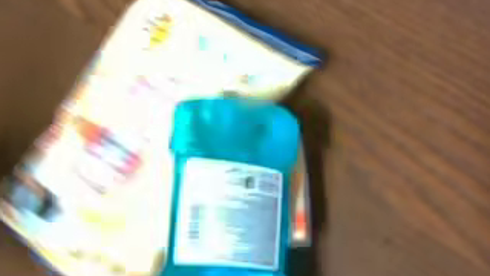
- Tell me the width of the white barcode label in the real world.
- 5.9 centimeters, roughly.
- From the camera's point of view, which is nearer: the teal mouthwash bottle or the snack packet?
- The nearer one is the teal mouthwash bottle.
